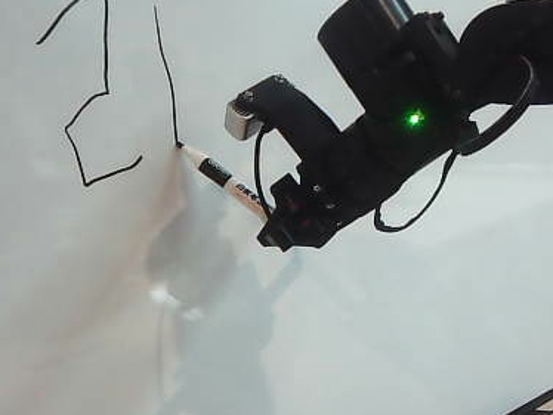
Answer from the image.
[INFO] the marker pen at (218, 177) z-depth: 567 mm
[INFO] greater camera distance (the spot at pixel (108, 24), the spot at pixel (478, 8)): the spot at pixel (478, 8)
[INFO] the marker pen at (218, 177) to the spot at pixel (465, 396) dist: 470 mm
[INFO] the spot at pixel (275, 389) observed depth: 670 mm
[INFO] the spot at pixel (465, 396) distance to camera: 830 mm
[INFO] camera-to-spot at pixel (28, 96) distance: 519 mm
